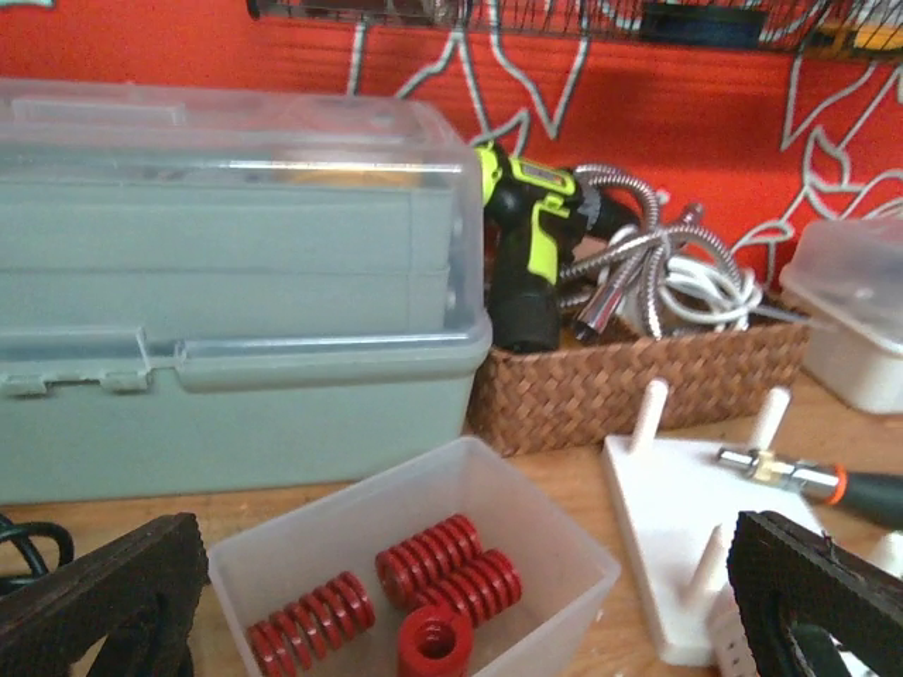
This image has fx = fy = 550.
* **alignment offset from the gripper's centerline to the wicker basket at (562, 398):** 6.5cm right, 12.3cm down
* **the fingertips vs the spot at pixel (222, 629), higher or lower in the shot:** higher
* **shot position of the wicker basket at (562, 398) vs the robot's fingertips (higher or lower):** higher
